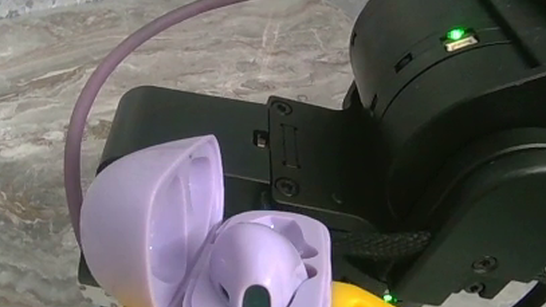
- Printed on a clear overhead transparency and flipped over, which side of the seated lavender earbud at (x=258, y=271) would the lid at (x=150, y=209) show up on, right or left?
- right
- Suppose the lid stays put and the seated lavender earbud at (x=258, y=271) is blown toward it. Would the seated lavender earbud at (x=258, y=271) drift to the right in the photo?
- no
